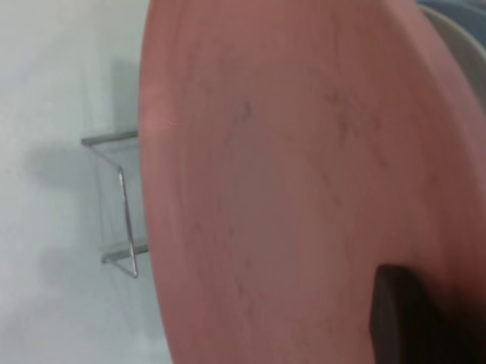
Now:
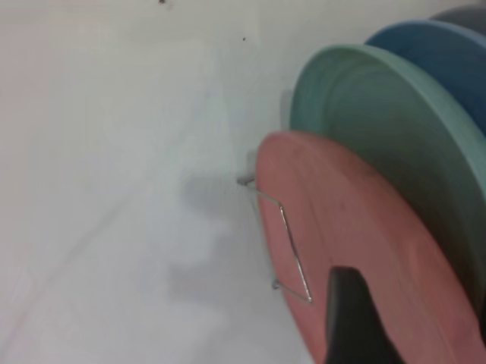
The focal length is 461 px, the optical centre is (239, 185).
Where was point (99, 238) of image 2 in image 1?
out of view
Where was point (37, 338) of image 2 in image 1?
out of view
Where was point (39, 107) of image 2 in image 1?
out of view
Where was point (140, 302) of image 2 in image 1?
out of view
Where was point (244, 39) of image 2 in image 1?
out of view
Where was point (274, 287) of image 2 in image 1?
[104, 262]
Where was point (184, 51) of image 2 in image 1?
out of view
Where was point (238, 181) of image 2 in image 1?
[83, 142]
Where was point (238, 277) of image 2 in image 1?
[65, 247]
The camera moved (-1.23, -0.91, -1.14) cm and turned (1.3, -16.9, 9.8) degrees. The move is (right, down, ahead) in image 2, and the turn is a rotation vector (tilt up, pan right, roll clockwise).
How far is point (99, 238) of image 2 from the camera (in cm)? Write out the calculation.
Match in image 1: out of view, so can't triangulate
Estimated depth ≈ 35.3 cm
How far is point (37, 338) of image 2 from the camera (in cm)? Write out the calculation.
Match in image 1: out of view, so can't triangulate
Estimated depth ≈ 34.5 cm
